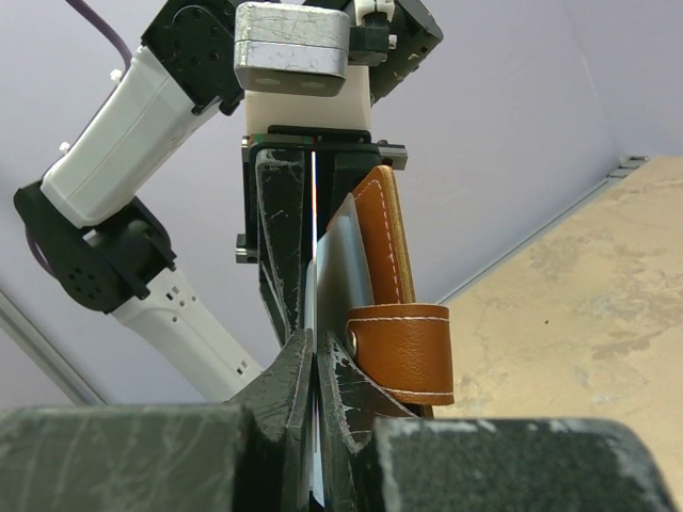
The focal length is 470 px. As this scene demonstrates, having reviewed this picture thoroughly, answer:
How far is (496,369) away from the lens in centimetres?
59.7

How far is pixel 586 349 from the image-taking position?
55.0 centimetres

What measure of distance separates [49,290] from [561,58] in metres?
0.945

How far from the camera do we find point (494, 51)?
0.804 meters

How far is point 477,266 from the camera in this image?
2.921ft

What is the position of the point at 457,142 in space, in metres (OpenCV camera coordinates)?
(0.201, -0.198, 0.821)

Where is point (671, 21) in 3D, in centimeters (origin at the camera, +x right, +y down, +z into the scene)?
(47.5, -33.8, 68.6)

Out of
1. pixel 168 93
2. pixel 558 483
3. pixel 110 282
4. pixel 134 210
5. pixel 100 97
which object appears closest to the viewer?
pixel 558 483

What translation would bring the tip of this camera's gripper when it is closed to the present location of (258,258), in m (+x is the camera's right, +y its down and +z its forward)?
(-0.039, -0.027, 0.116)

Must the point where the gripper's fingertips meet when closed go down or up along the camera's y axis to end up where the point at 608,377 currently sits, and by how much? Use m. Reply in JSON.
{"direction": "down", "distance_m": 0.101}

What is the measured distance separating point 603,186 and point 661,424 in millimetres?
566

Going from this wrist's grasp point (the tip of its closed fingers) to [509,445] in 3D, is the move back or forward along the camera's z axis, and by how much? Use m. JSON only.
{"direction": "back", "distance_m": 0.115}

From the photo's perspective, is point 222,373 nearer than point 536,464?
No

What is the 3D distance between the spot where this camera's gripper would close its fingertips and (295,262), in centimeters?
8.0

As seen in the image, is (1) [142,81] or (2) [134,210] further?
(2) [134,210]

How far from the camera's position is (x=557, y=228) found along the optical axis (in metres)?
0.802

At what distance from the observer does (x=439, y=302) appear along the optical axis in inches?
32.85

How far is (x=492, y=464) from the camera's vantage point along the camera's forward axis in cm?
3.1

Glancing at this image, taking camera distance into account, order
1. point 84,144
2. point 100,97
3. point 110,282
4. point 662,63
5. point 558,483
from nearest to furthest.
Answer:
point 558,483, point 84,144, point 110,282, point 100,97, point 662,63

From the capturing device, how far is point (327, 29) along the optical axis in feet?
0.542

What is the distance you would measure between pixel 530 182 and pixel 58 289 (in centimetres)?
83.4

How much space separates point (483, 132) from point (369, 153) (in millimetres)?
684

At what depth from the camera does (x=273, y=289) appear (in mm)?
251

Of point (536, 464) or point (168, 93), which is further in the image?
point (168, 93)

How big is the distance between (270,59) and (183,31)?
0.139 metres

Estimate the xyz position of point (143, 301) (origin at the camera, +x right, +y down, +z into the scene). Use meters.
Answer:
(-0.181, 0.041, 0.414)

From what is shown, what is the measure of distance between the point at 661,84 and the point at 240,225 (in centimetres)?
70.9
